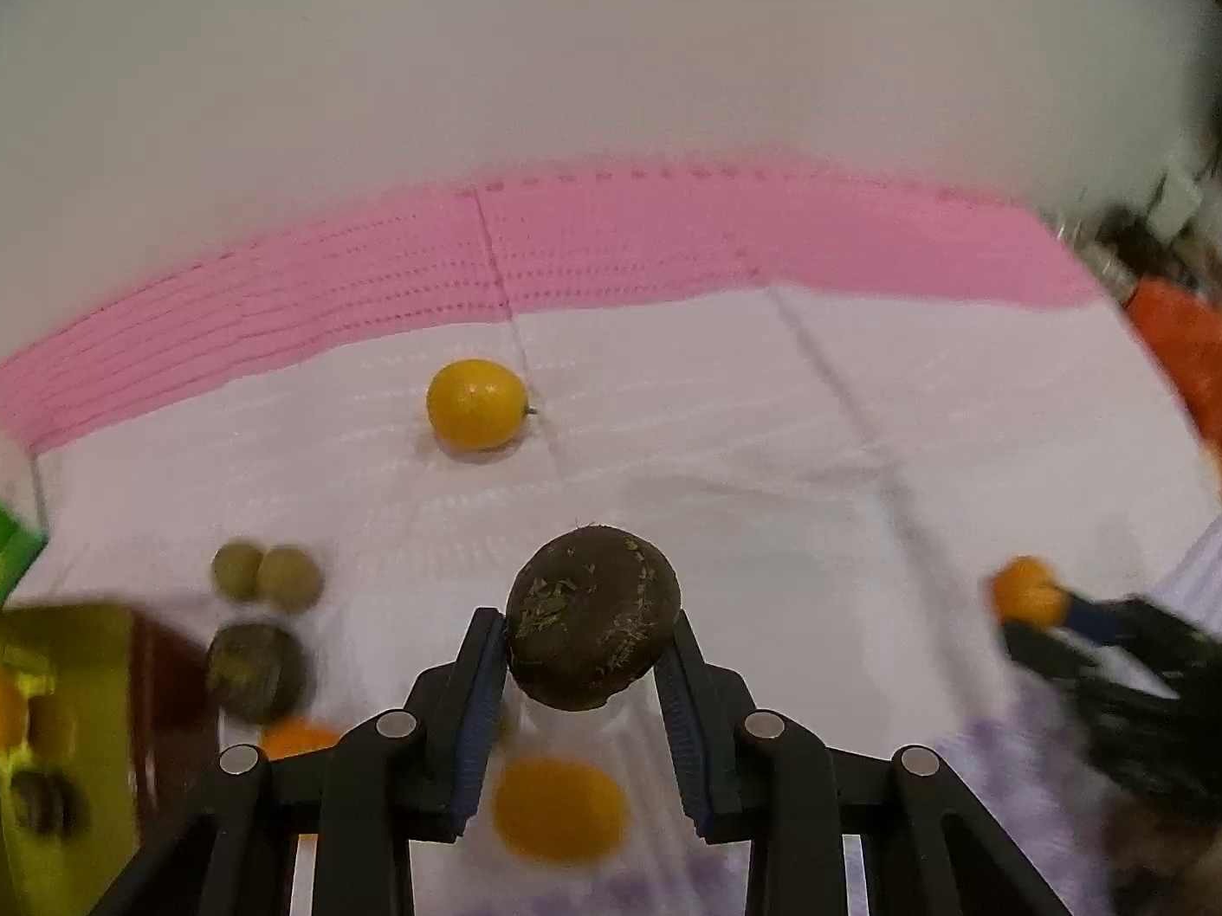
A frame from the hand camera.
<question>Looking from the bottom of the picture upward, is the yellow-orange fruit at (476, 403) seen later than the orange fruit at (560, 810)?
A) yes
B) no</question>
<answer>A</answer>
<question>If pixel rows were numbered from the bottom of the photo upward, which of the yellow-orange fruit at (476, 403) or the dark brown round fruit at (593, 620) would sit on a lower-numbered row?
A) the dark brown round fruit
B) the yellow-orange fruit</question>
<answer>A</answer>
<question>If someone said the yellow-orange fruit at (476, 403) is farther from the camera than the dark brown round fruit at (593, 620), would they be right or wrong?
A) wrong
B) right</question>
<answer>B</answer>
